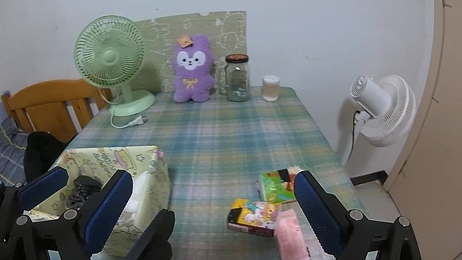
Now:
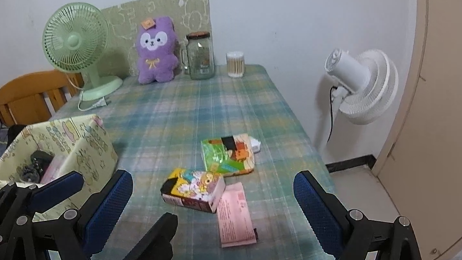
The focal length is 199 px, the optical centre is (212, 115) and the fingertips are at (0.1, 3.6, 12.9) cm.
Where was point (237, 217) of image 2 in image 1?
[294, 239]
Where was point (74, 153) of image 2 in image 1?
[145, 190]
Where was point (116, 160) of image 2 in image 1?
[170, 188]
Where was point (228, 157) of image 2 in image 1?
[284, 188]
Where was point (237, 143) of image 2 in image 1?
[291, 175]
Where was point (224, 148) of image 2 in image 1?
[281, 180]
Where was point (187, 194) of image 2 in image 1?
[254, 223]
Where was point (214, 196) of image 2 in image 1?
[277, 224]
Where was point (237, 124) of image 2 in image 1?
[281, 152]
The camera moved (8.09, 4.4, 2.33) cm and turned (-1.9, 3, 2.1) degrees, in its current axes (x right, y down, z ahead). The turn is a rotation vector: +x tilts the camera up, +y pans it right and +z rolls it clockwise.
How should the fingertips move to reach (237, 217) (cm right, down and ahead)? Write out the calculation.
Same point in image 1: (294, 239)
Lens distortion: too large to triangulate
Depth ≈ 21.4 cm
Right of the camera ≈ 3.0 cm
Down from the camera ≈ 12.1 cm
From the fingertips = (right, down, depth) - fingertips = (3.0, 12.1, 21.4) - (0.1, 3.6, 12.9) = (2.9, 8.5, 8.5) cm
Would closing now pinch that exact spot? no
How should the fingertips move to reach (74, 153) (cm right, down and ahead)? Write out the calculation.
Same point in image 1: (145, 190)
Lens distortion: too large to triangulate
Depth ≈ 20.1 cm
Right of the camera ≈ -17.1 cm
Down from the camera ≈ 4.6 cm
From the fingertips = (right, down, depth) - fingertips = (-17.1, 4.6, 20.1) - (0.1, 3.6, 12.9) = (-17.2, 1.0, 7.2) cm
Would closing now pinch that exact spot? no
